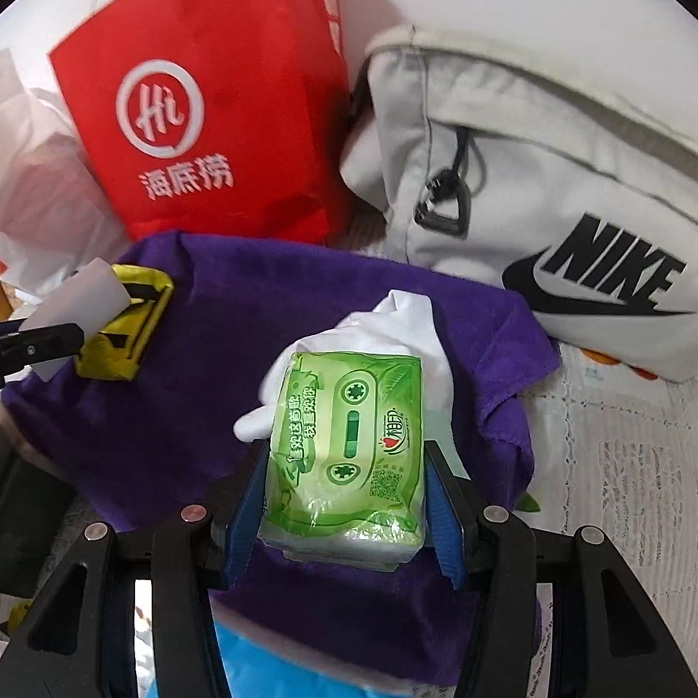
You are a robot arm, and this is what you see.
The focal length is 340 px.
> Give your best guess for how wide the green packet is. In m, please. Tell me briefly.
Something like 0.049m.
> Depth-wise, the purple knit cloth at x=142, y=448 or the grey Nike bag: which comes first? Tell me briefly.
Should be the grey Nike bag.
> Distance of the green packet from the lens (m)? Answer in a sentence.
Its depth is about 0.100m.
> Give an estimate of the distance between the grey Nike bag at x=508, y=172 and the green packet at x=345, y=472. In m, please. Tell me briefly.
Straight line: 0.164m.
